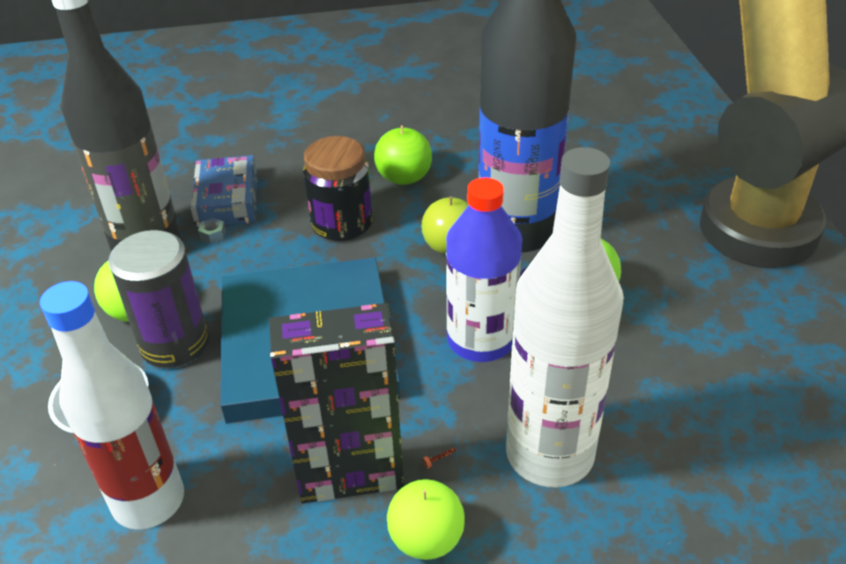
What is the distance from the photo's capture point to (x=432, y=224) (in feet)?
3.00

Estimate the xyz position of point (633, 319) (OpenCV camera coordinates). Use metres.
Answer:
(0.208, 0.037, 0.870)

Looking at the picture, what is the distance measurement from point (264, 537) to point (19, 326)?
368mm

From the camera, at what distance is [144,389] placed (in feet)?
2.10

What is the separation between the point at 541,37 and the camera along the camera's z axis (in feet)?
2.58

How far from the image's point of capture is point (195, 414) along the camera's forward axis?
79.6 centimetres

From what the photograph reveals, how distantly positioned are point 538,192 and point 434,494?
35.9 centimetres

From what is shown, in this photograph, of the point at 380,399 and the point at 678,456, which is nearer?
the point at 380,399

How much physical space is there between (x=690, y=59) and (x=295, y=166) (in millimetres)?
586

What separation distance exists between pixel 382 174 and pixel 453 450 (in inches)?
15.37

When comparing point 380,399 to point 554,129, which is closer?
point 380,399

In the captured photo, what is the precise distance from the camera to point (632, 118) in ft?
3.73

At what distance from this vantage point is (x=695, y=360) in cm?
82.9

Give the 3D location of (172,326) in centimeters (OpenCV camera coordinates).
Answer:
(-22.8, 4.0, 79.9)

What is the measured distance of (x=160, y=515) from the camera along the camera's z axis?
70.8 centimetres

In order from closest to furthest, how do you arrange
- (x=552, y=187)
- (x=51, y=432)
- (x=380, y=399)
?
(x=380, y=399)
(x=51, y=432)
(x=552, y=187)

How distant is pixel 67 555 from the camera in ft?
2.28
